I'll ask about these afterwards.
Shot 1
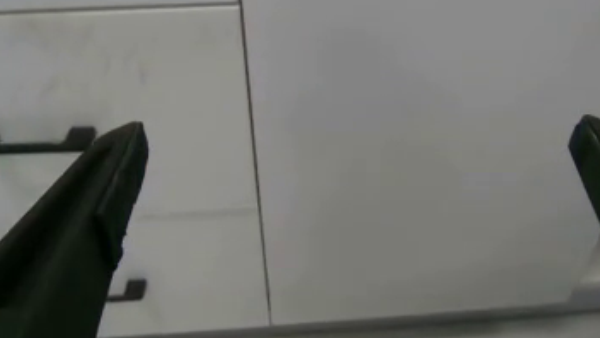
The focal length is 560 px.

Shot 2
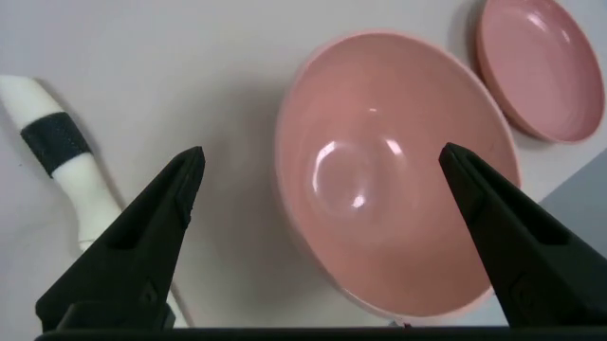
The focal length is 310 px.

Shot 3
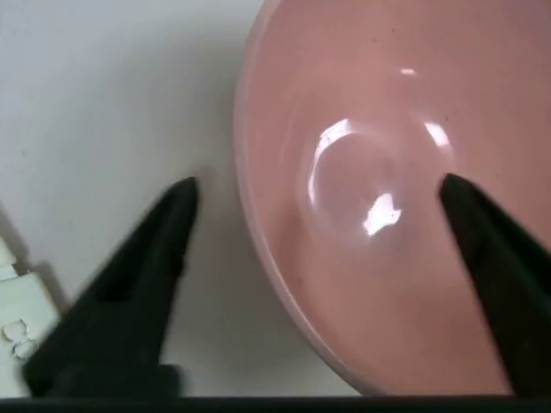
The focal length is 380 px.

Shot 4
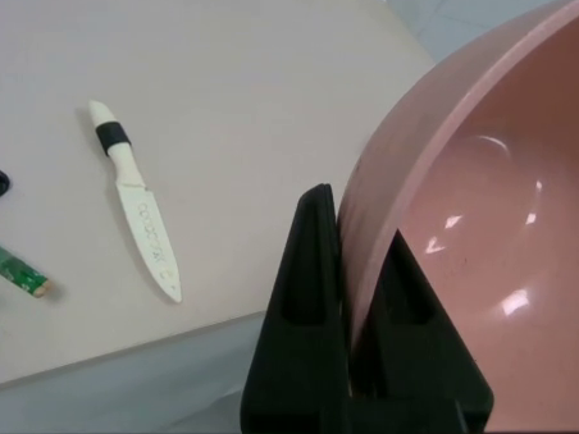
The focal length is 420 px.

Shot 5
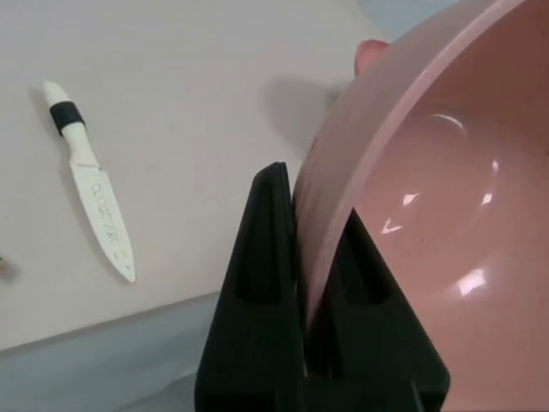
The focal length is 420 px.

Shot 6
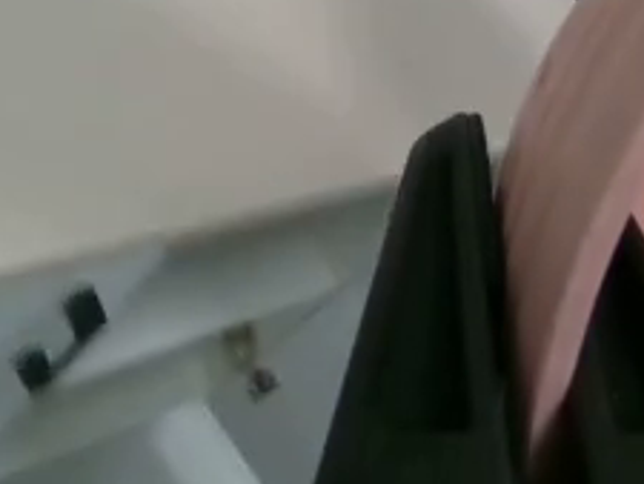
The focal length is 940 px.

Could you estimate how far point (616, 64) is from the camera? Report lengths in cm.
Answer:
8.0
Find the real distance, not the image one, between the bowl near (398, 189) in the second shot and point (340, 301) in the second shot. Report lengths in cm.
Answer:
9.1
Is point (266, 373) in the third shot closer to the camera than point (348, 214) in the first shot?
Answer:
Yes
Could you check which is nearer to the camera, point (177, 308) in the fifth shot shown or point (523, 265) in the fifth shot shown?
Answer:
point (523, 265) in the fifth shot shown
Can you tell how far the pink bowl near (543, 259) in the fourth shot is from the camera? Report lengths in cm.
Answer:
16.1
